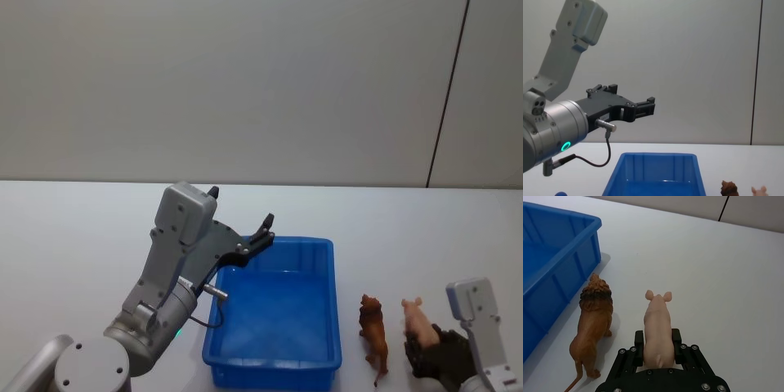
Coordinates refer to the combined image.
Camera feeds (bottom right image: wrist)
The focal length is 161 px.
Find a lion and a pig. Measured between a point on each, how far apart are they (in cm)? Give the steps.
Lion: pixel (594, 318), depth ≈ 15.5 cm
Pig: pixel (657, 323), depth ≈ 15.9 cm
Gap across the image ≈ 6.1 cm
Depth gap = 15.9 − 15.5 = 0.4 cm
Straight-line distance = √(gap across the image² + depth gap²) = √(6.1² + 0.4²) = 6.1 cm
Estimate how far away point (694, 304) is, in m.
0.242
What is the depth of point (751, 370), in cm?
18.4
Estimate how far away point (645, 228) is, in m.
0.378
